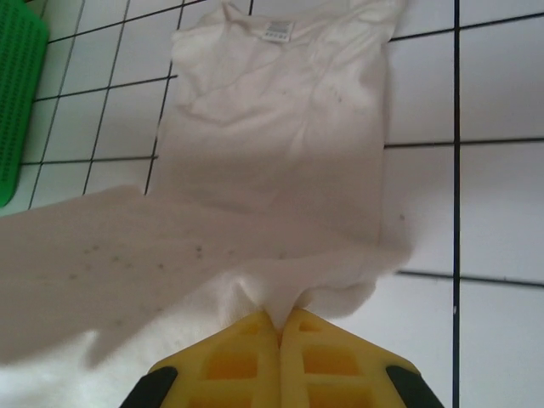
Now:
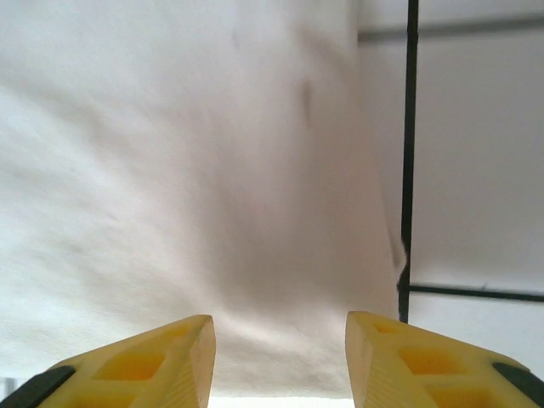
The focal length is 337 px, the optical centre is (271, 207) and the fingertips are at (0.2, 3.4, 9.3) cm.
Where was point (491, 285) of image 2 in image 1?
[510, 276]
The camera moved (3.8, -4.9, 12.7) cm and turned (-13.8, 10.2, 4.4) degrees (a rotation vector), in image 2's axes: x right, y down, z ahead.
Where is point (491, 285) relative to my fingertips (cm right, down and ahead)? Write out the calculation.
Same point in image 1: (510, 276)
Lens distortion: small
Corrected for the turn = (510, 276) rotated by (13.8, -10.2, -4.4) degrees = (428, 177)
Disparity in y = 177 - 285 = -108 px
Pixels from centre = 177 - 207 = -30 px
Depth = (focal length · move down - pixels from centre · move ahead) / disparity = (337 · (-4.9) - (-30) · 12.7) / (-108) = (-1651.3 - (-381)) / (-108) = -1270.3 / (-108) = 11.8 cm
Right of the camera = (x - centre x) · depth / focal length = (491 - 271) · 11.8 / 337 = 7.7 cm
Down from the camera = (y - centre y) · depth / focal length = (285 - 207) · 11.8 / 337 = 2.7 cm
From the fingertips = (right, down, depth) - fingertips = (7.7, 2.7, 11.8) - (0.2, 3.4, 9.3) = (7.5, -0.7, 2.5) cm
Between the fingers? no
